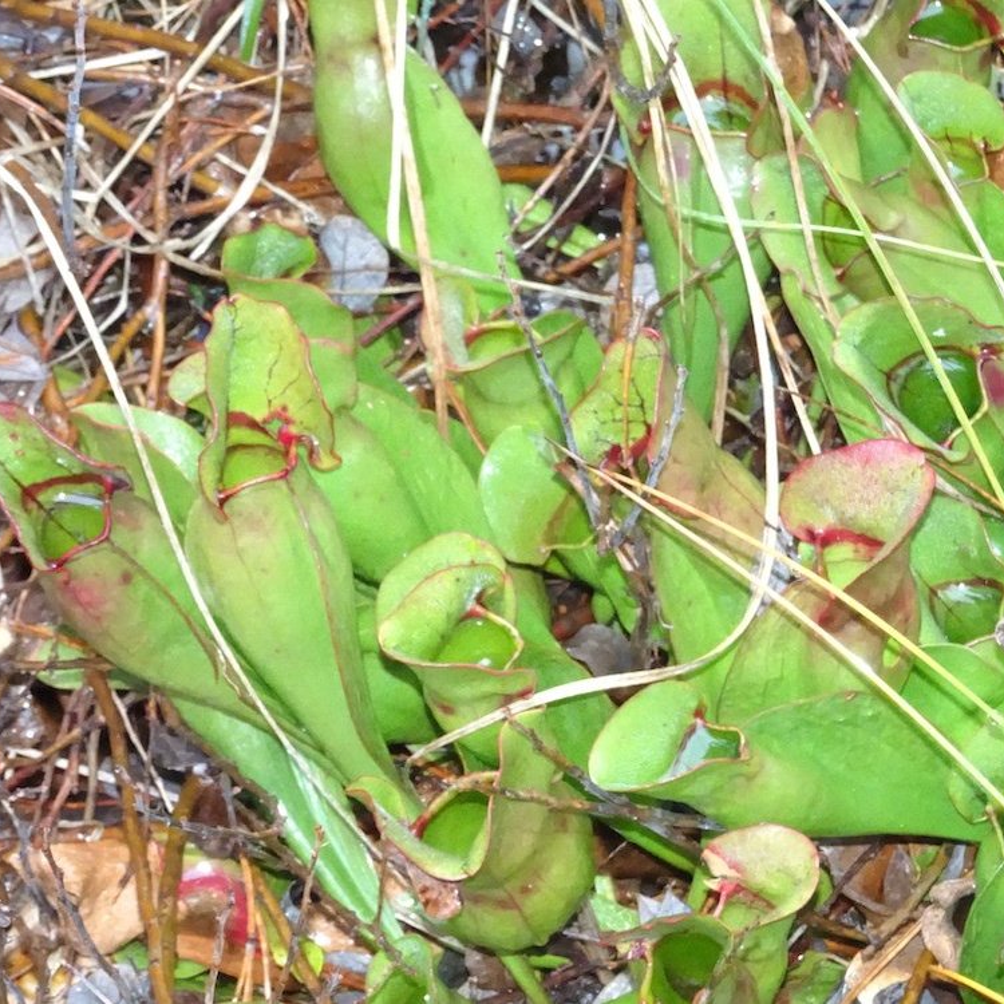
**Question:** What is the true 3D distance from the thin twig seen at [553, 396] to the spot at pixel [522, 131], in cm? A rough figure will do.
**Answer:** 15 cm

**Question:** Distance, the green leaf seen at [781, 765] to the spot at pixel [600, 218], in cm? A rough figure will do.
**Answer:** 20 cm

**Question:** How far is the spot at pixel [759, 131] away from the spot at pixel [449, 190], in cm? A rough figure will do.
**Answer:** 8 cm

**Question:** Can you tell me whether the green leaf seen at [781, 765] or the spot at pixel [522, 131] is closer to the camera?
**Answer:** the green leaf seen at [781, 765]

